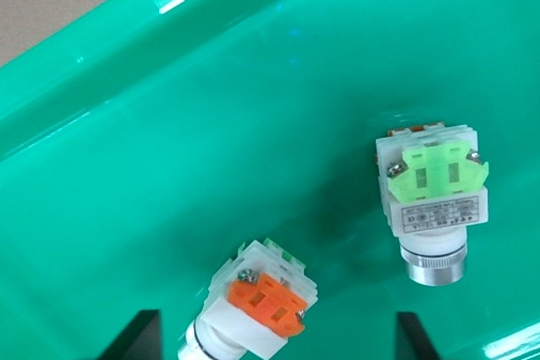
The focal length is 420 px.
Question: Is the target, the green tray at 206,115, left or right of where the fingers are?
Answer: Left

Question: For the gripper to line up with the green tray at 206,115, what vertical move in the gripper's own frame is needed?
Answer: 82 mm up

Question: Along the viewing direction, how far away is the green tray at 206,115?
Answer: 170 mm

